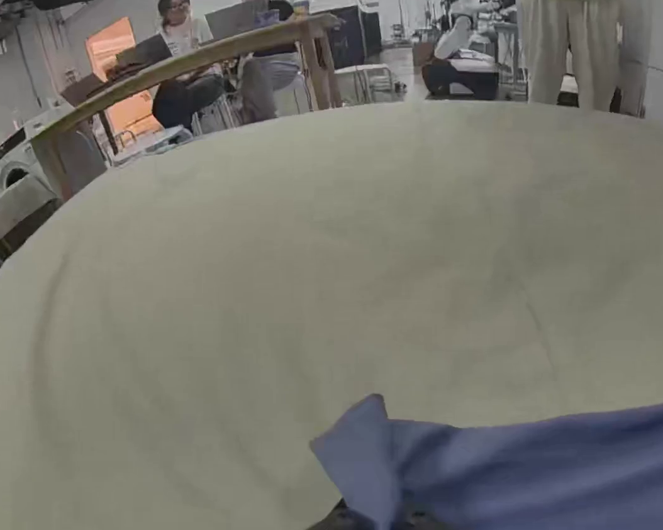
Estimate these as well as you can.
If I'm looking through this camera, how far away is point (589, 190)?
30.4cm
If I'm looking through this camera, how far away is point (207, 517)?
12.6cm
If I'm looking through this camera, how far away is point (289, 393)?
17.4cm
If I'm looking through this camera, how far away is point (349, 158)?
44.7cm
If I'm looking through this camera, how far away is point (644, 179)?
32.4cm
